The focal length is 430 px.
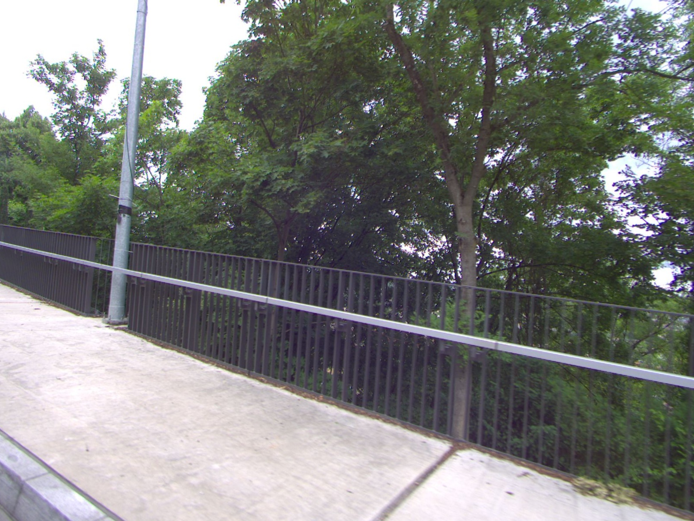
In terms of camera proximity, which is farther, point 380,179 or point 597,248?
point 597,248

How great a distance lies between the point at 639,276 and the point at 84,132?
18092 mm

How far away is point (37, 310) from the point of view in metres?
7.13

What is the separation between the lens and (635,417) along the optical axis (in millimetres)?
13792

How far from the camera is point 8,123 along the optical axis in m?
44.2

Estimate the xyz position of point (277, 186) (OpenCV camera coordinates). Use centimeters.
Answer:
(-122, -123, 747)

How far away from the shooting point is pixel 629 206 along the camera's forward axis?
1038cm

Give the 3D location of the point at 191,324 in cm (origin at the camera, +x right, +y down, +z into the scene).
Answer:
(-205, 82, 555)

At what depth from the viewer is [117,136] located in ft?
34.3

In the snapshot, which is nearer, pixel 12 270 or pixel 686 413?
pixel 686 413

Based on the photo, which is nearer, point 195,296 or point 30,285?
point 195,296

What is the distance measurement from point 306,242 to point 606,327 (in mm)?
8684

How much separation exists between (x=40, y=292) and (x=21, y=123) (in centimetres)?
4937

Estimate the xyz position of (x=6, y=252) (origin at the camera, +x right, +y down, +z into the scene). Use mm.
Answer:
(-8271, -179, 10013)

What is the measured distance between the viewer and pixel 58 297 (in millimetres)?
7833

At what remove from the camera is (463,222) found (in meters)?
6.85

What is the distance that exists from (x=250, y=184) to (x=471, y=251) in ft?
12.9

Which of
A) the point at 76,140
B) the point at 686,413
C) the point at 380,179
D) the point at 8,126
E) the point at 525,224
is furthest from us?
the point at 8,126

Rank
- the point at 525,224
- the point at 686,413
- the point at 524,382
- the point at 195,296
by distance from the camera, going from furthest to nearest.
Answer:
the point at 525,224 → the point at 524,382 → the point at 686,413 → the point at 195,296

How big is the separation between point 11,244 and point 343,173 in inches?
318

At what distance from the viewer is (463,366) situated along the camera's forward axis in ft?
21.4

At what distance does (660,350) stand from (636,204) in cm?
1165

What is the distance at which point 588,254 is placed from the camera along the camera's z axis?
1027 cm
